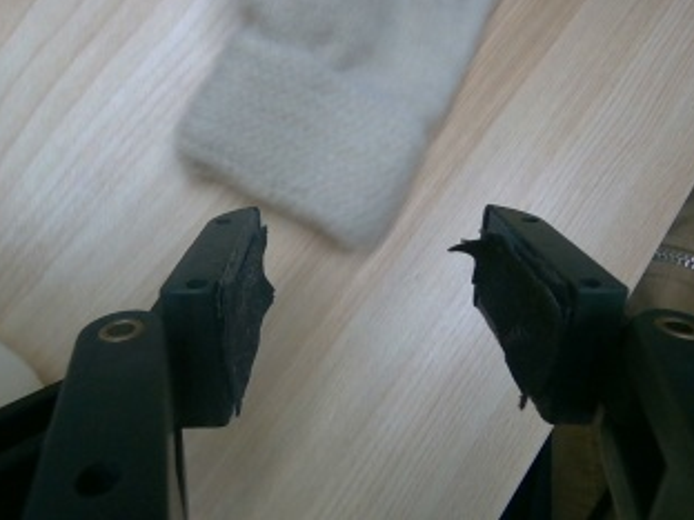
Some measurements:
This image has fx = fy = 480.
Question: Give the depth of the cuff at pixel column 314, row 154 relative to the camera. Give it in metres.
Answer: Approximately 0.161m

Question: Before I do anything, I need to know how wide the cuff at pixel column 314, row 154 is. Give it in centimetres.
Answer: Approximately 5.2cm

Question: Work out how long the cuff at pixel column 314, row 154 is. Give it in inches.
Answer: Approximately 3.2in

